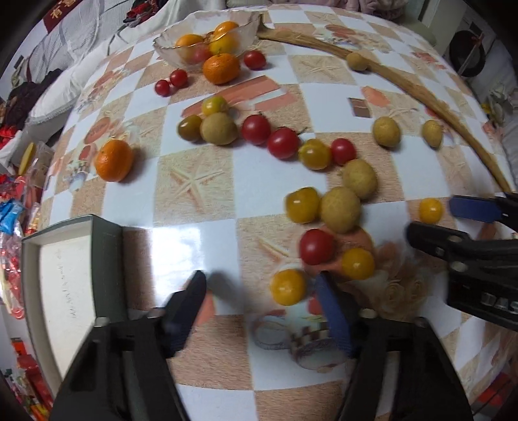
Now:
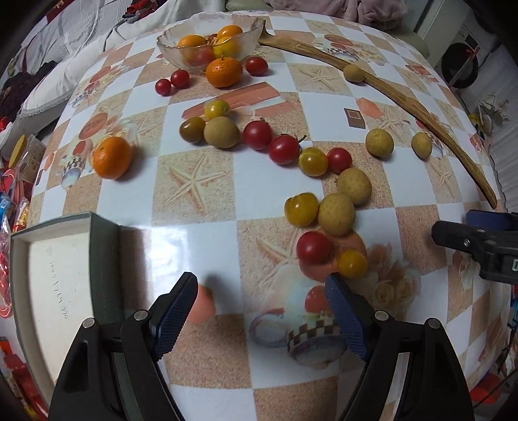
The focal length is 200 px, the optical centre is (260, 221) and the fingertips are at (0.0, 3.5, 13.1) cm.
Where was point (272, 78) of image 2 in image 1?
[272, 71]
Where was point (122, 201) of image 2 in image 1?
[125, 203]
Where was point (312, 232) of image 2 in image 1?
[315, 229]
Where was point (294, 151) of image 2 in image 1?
[294, 144]
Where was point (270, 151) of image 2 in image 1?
[269, 145]
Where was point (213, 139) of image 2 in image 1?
[210, 136]
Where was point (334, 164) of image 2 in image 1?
[338, 156]
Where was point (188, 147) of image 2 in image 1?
[188, 146]
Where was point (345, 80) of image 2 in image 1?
[348, 69]
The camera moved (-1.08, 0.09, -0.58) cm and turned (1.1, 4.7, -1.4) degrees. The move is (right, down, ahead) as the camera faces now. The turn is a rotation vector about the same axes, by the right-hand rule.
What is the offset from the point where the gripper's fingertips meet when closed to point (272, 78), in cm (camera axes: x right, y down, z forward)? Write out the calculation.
In image 1: (272, 71)
Lens distortion: large, but it has little effect on this depth
With the camera's turn undone = (272, 71) rotated by (-1.1, -4.7, 1.4) degrees = (259, 77)
Shift in x = 259 - 272 = -13 px
Pixels from centre = 259 - 260 = -1 px
Depth = (focal length · move right - pixels from centre · move ahead) / shift = (200 · (-1.08) - (-1) · (-0.58)) / (-13) = (-216 - 0.58) / (-13) = -216.58 / (-13) = 16.7 cm
Right of the camera ≈ 1.2 cm
Down from the camera ≈ -14.7 cm
Offset = (right, down, depth) - fingertips = (1.2, -14.7, 16.7) - (0.0, 3.5, 13.1) = (1.2, -18.2, 3.6) cm
Between the fingers? no
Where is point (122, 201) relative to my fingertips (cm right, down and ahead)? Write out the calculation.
In image 1: (125, 203)
Lens distortion: large, but it has little effect on this depth
With the camera's turn undone = (125, 203) rotated by (-1.1, -4.7, 1.4) degrees = (100, 202)
Shift in x = 100 - 122 = -22 px
Pixels from centre = 100 - 260 = -160 px
Depth = (focal length · move right - pixels from centre · move ahead) / shift = (200 · (-1.08) - (-160) · (-0.58)) / (-22) = (-216 - 92.8) / (-22) = -308.8 / (-22) = 14.0 cm
Right of the camera ≈ -11.8 cm
Down from the camera ≈ -1.6 cm
Offset = (right, down, depth) - fingertips = (-11.8, -1.6, 14.0) - (0.0, 3.5, 13.1) = (-11.8, -5.1, 0.9) cm
Between the fingers? no
